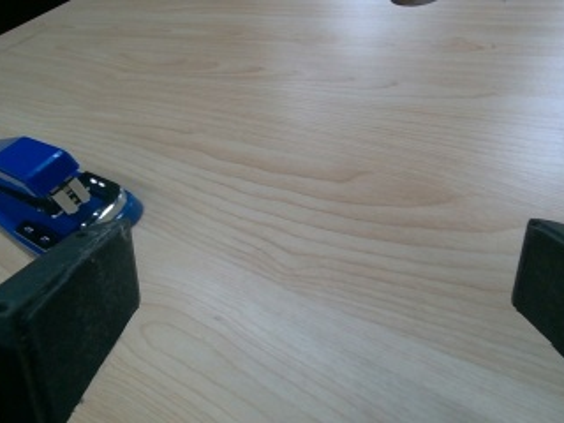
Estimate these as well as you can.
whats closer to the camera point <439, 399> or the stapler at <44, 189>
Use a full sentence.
Checking point <439, 399> against the stapler at <44, 189>, the one with less depth is point <439, 399>.
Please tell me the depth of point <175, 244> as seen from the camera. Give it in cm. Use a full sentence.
In this image, the depth of point <175, 244> is roughly 20.9cm.
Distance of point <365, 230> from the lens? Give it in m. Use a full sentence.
The distance between the lens and point <365, 230> is 0.189m.
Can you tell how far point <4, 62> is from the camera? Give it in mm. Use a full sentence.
The estimated depth of point <4, 62> from the camera is 475mm.
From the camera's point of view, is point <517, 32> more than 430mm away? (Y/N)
N.
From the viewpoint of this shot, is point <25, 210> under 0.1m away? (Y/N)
N.
